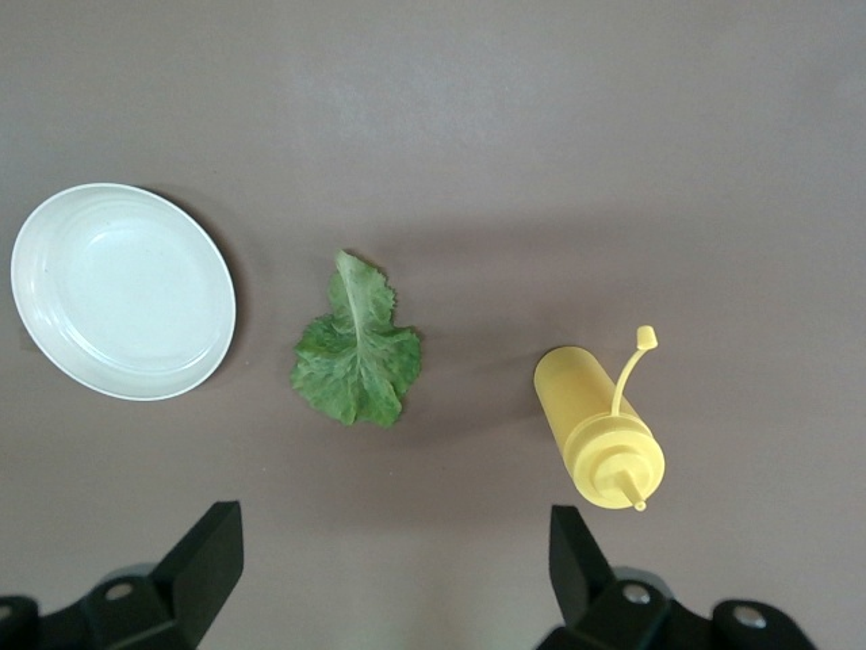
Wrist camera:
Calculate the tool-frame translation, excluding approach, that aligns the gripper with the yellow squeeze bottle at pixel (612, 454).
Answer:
126mm right, 42mm down
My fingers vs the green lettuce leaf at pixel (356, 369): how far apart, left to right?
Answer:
60mm left
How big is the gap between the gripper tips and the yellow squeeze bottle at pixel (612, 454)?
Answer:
Approximately 215mm
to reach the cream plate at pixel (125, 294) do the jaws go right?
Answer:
No
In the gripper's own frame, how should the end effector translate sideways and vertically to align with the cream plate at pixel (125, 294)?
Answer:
276mm left, 53mm up
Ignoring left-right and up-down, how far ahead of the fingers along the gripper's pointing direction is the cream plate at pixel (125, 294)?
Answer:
Approximately 331mm
